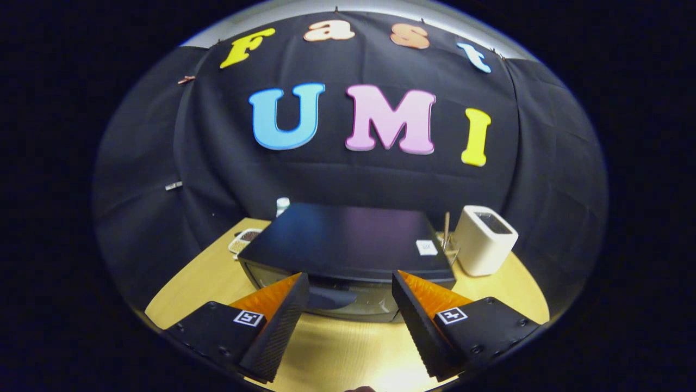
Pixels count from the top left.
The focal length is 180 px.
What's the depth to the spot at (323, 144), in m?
0.704 m

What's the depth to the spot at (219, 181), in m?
0.703 m

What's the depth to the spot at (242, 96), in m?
0.578 m

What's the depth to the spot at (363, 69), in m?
0.562 m

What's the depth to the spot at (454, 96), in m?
0.599 m

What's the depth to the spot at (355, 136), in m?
0.694 m

